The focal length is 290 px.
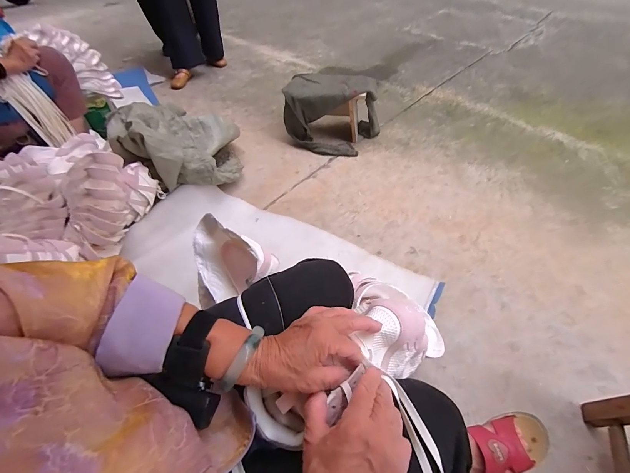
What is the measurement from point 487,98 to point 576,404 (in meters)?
1.538

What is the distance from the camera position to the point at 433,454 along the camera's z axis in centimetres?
28.2

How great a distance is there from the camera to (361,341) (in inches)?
13.46

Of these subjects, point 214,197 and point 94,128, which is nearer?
point 214,197

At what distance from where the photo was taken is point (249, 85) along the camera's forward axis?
1.832 metres

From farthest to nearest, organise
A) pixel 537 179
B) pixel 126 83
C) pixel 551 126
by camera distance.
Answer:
pixel 126 83 → pixel 551 126 → pixel 537 179

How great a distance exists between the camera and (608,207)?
1.085 metres

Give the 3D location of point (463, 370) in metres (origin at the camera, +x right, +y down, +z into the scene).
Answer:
(0.380, 0.342, 0.743)

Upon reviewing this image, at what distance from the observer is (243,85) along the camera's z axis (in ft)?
6.039

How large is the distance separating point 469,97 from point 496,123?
0.903 feet

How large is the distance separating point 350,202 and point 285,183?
0.289 meters

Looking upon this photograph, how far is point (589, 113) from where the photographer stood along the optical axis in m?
1.552

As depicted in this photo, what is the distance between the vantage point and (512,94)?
158.9cm

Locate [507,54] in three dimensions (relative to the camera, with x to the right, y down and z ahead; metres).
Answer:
(1.382, -1.305, 2.093)

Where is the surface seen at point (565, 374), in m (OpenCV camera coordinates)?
(0.626, 0.343, 0.727)

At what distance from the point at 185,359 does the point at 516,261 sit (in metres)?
1.026

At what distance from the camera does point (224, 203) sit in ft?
3.680

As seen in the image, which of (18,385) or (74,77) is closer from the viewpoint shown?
(18,385)

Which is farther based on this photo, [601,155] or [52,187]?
[601,155]

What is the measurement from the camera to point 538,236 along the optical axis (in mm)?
1004

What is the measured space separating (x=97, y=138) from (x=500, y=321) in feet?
5.164

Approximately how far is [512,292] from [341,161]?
31.94 inches

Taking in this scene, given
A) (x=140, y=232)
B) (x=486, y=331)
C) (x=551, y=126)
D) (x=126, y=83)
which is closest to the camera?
(x=486, y=331)
